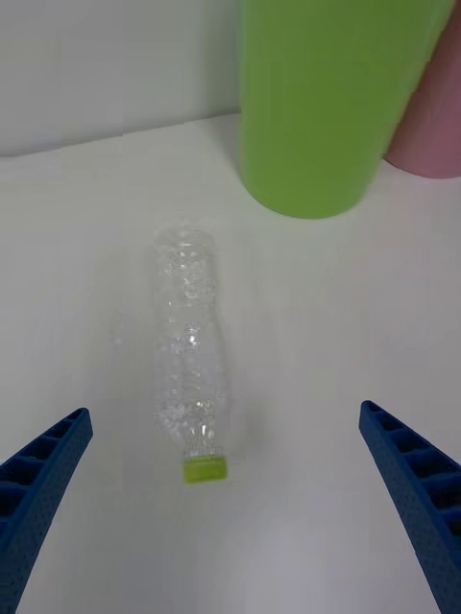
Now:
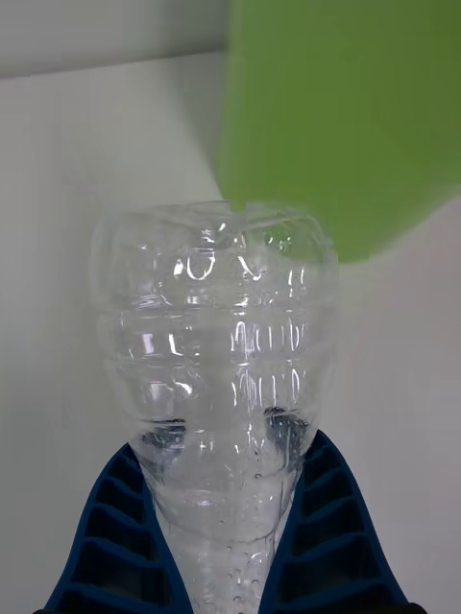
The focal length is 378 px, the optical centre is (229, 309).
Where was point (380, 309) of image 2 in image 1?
[333, 242]
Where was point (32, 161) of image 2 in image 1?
[123, 178]
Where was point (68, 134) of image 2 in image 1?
[143, 163]
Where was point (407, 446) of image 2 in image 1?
[352, 312]
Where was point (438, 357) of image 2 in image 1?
[372, 266]
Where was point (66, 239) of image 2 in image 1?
[143, 215]
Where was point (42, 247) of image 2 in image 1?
[130, 220]
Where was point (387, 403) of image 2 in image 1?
[338, 290]
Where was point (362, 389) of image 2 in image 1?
[322, 283]
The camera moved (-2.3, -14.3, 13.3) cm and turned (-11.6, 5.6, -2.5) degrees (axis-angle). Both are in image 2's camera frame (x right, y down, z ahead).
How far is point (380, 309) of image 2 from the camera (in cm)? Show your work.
In image 1: (333, 242)
Lens distortion: small
With the camera's turn undone = (333, 242) rotated by (11.6, -5.6, 2.5) degrees = (303, 166)
Disparity in y = 166 - 309 = -143 px
Pixels from centre = 166 - 309 = -143 px
Depth = (focal length × move down - pixels from centre × move ahead) / disparity = (378 × (-14.3) - (-143) × 13.3) / (-143) = (-5405.4 - (-1901.9)) / (-143) = -3503.5 / (-143) = 24.5 cm
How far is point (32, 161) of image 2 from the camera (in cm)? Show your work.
In image 1: (123, 178)
Lens distortion: small
With the camera's turn undone = (123, 178) rotated by (11.6, -5.6, 2.5) degrees = (77, 72)
Disparity in y = 72 - 161 = -89 px
Pixels from centre = 72 - 309 = -237 px
Depth = (focal length × move down - pixels from centre × move ahead) / disparity = (378 × (-14.3) - (-237) × 13.3) / (-89) = (-5405.4 - (-3152.1)) / (-89) = -2253.3 / (-89) = 25.3 cm
